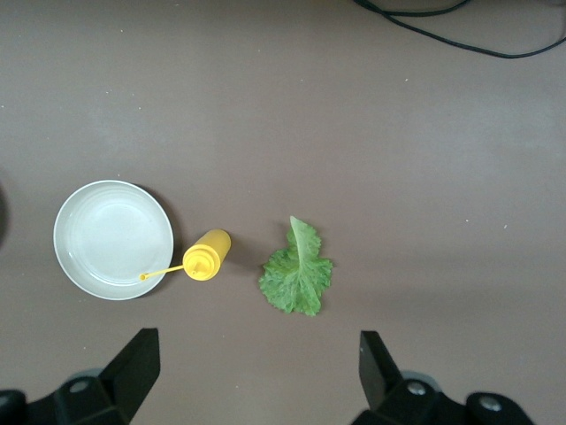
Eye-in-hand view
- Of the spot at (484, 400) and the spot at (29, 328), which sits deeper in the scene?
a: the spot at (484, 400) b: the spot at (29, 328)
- b
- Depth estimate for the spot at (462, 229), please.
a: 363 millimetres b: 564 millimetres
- b
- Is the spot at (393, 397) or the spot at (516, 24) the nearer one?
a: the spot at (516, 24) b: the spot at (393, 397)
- b
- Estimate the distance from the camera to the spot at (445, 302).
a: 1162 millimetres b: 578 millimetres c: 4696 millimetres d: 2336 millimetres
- b
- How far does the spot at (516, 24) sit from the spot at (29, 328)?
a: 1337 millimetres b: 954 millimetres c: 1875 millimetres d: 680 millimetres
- b
